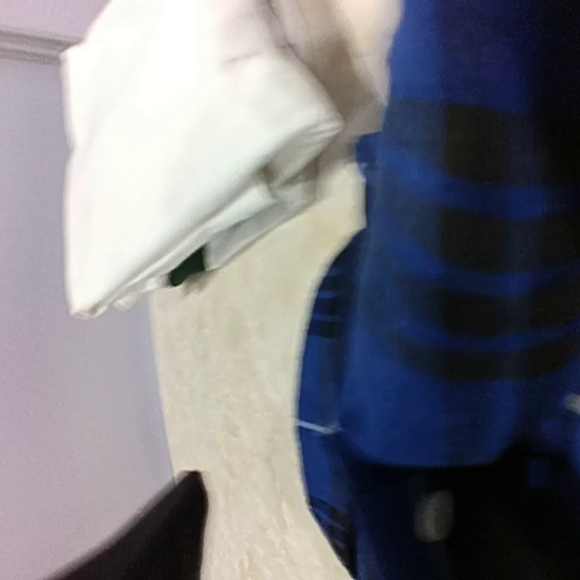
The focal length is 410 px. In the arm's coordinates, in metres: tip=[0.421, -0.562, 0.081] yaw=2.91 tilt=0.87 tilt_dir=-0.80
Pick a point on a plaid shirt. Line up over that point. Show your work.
Plaid shirt: at (526, 295)
Spot straight below the gripper: (477, 418)
Offset right in the image ~ 0.039 m
Offset up in the image ~ 0.050 m
Image right, in the arm's axes = (cos(yaw), sin(yaw)) = (cos(2.91), sin(2.91)) = (-0.973, 0.230)
Image up, in the arm's axes = (-sin(yaw), cos(yaw)) = (-0.230, -0.973)
Move = offset right * image right + offset up * image up = 0.039 * (-0.973, 0.230) + 0.050 * (-0.230, -0.973) = (-0.049, -0.040) m
New position = tip + move = (0.421, -0.562) + (-0.049, -0.040) = (0.372, -0.602) m
Length of the move = sqrt((-0.049)**2 + (-0.040)**2) = 0.063 m
Lined up to begin with (within 0.02 m)? 0.063 >= 0.02, so no
